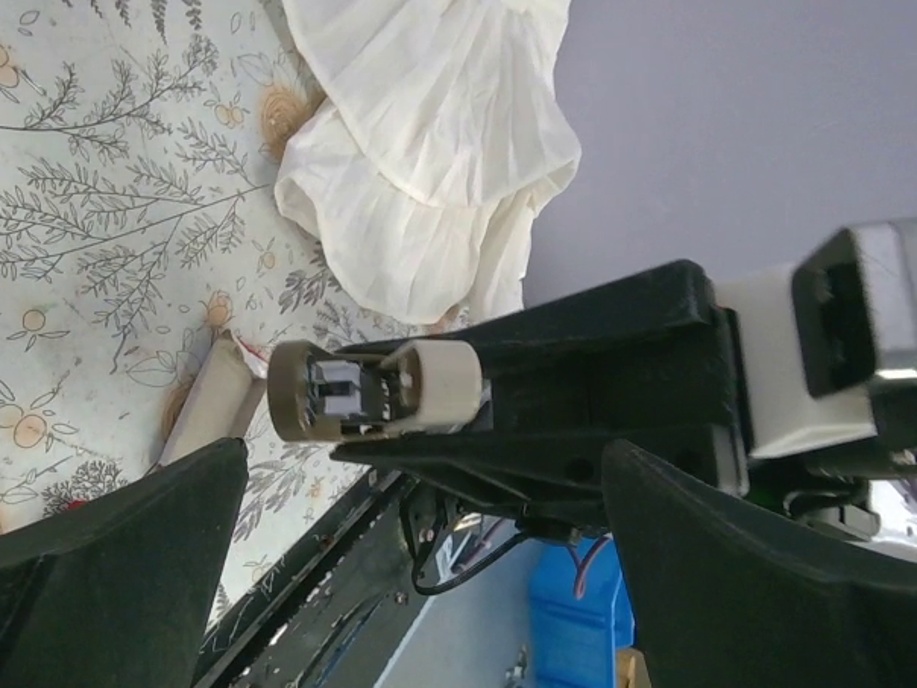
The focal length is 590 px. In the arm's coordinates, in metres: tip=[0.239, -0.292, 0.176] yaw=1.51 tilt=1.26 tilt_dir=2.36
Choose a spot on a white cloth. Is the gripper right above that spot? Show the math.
White cloth: pixel (439, 145)
Going straight down, the gripper lands at: (291, 433)
Gap right in the image ~ 0.255 m
Gap up in the image ~ 0.158 m
Image right, in the arm's axes = (cos(yaw), sin(yaw)) = (cos(1.51), sin(1.51)) = (0.061, 0.998)
Image up, in the arm's axes = (-sin(yaw), cos(yaw)) = (-0.998, 0.061)
Move = gap right * image right + gap up * image up = 0.255 * (0.061, 0.998) + 0.158 * (-0.998, 0.061) = (-0.142, 0.264) m
Target = tip + move = (0.239, -0.292) + (-0.142, 0.264) = (0.097, -0.028) m
Distance to move = sqrt((-0.142)**2 + 0.264**2) = 0.300 m
Lined up (within 0.02 m)? 0.300 >= 0.02, so no
